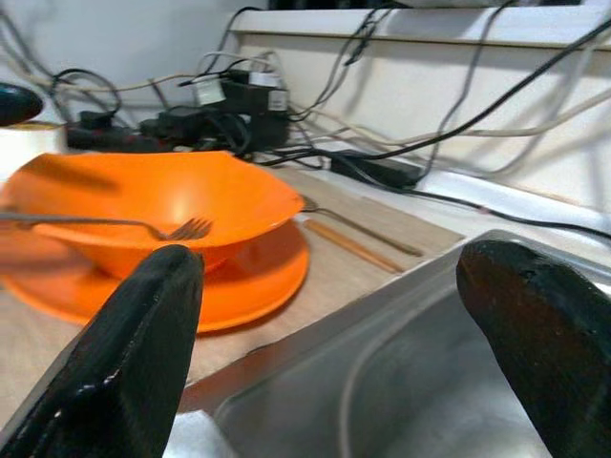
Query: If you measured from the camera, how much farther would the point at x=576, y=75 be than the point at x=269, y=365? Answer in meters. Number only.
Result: 0.207
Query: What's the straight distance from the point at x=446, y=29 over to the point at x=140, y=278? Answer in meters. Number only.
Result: 0.533
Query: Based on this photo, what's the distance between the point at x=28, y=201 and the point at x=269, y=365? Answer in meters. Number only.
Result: 0.193
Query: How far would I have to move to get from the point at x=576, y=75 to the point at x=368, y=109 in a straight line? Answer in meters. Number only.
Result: 0.288
